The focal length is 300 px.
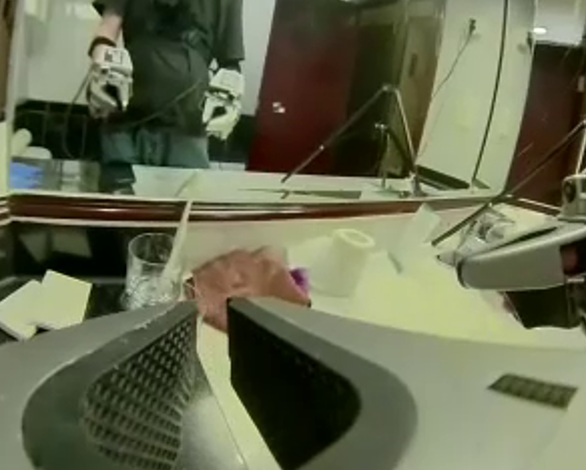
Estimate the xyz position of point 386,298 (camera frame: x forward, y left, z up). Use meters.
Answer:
(0.590, -0.172, -0.118)

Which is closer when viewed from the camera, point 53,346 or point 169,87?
point 53,346

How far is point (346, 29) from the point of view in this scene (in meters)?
1.899

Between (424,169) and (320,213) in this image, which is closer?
(320,213)

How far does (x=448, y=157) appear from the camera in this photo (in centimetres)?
155.5

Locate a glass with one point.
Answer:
[157, 272]

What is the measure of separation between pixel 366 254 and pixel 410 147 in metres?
0.561

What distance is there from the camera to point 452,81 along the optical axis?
1.460 metres

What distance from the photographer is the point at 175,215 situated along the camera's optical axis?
414 mm

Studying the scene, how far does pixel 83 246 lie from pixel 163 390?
366mm

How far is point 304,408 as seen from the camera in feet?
0.270

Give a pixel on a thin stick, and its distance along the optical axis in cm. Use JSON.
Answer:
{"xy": [183, 223], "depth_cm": 39.3}

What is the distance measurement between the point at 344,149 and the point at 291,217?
1.907 metres

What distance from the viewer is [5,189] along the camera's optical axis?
0.865ft

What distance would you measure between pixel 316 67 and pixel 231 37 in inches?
47.72

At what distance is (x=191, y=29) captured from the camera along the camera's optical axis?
2.537ft

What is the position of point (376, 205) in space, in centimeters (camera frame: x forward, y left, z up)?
(66.7, -17.8, 5.7)

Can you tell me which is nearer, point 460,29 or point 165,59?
point 165,59

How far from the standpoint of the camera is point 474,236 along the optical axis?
827mm
